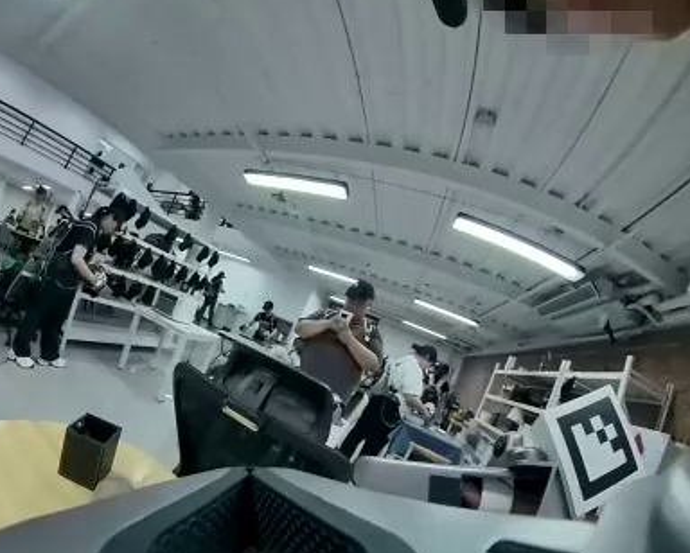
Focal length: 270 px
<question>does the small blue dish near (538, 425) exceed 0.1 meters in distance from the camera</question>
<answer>I can't answer that: there isn't a small blue dish in the photo.</answer>
